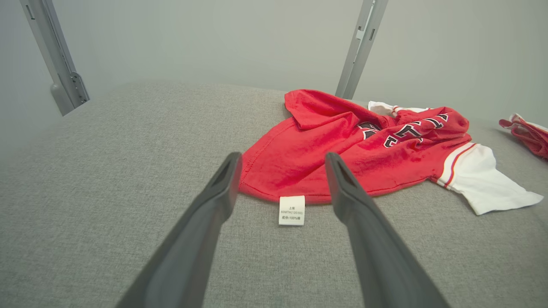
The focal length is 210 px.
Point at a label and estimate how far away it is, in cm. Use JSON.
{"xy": [291, 210], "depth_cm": 20.4}
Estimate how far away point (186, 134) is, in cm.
29.3
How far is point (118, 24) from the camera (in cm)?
64.7
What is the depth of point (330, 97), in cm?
36.6
